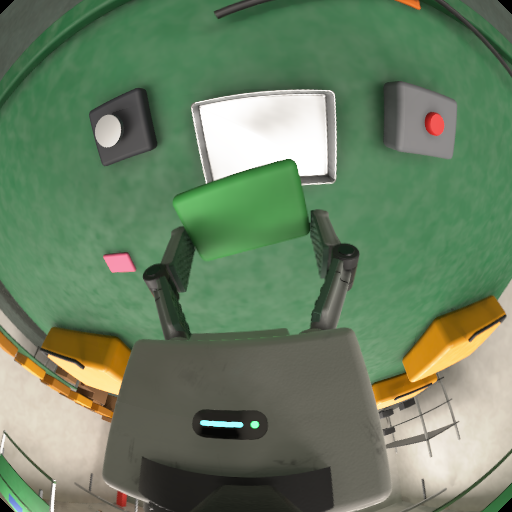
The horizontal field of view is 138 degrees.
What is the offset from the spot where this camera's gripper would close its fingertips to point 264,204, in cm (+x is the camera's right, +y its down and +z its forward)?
(1.1, -1.9, -2.0)

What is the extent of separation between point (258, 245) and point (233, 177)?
54 mm

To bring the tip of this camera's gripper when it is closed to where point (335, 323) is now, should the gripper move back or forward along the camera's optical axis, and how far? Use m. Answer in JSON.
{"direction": "back", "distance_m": 0.074}

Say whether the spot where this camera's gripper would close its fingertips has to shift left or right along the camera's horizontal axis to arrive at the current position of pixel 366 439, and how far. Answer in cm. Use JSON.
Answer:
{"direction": "right", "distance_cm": 3.1}

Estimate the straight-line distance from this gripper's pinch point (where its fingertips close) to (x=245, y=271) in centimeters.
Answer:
35.1

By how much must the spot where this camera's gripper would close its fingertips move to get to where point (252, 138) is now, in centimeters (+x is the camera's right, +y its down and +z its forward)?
(-0.1, -18.3, 16.3)

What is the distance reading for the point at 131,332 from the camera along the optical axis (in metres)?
0.70

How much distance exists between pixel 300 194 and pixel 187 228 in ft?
0.27

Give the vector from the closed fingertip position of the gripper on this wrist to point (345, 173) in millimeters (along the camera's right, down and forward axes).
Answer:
(175, -142, 201)

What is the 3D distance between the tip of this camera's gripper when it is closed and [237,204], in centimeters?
2.8

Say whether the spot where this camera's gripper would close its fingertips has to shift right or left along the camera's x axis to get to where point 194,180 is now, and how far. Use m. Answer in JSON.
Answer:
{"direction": "left", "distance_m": 0.110}

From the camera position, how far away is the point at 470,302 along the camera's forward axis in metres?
0.68

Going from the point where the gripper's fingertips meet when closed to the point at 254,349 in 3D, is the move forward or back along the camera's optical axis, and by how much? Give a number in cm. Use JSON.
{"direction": "back", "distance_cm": 10.0}

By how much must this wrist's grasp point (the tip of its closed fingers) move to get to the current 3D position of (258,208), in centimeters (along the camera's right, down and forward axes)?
(0.7, -1.6, -1.8)

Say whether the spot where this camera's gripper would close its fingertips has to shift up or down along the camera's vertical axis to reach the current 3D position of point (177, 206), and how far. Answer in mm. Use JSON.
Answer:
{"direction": "up", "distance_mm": 19}

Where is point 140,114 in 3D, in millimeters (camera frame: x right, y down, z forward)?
(-187, -230, 255)

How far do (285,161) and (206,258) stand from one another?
0.09 meters

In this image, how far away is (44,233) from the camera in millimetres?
414

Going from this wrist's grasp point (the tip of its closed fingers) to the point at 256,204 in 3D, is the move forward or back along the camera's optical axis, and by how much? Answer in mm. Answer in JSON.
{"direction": "back", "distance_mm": 20}

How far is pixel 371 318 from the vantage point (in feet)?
2.13
